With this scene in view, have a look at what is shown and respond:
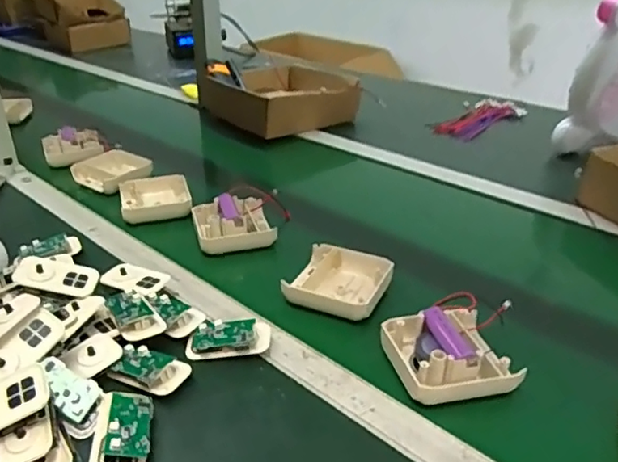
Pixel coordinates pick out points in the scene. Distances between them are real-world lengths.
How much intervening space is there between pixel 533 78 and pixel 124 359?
2138 mm

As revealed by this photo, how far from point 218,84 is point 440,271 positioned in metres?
0.60

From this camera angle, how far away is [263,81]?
1139 mm

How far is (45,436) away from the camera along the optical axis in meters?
0.37

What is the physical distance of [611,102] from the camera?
95.3 centimetres

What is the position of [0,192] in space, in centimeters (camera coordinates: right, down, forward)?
(-45.7, -5.8, 80.9)

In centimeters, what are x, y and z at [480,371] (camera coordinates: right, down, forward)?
(13.7, 11.4, 47.2)

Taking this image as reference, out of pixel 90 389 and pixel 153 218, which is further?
pixel 153 218

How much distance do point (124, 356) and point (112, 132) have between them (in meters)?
0.68

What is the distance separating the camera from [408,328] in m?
0.52

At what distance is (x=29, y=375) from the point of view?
382 millimetres

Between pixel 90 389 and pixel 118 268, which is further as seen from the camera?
pixel 118 268

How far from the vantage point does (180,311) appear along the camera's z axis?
526mm

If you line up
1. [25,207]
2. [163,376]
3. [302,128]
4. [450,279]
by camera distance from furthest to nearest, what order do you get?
[302,128] → [25,207] → [450,279] → [163,376]

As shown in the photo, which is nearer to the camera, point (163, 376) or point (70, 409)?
point (70, 409)

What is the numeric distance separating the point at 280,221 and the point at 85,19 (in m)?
1.20

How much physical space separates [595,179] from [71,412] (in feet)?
2.15

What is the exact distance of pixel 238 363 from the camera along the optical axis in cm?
48.4

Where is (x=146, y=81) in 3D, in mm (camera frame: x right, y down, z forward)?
(-380, -347, 1335)

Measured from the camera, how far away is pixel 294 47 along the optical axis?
2654mm

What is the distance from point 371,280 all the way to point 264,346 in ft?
0.56

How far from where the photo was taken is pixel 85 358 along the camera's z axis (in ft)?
1.53

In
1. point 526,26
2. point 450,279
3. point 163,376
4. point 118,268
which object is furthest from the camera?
point 526,26
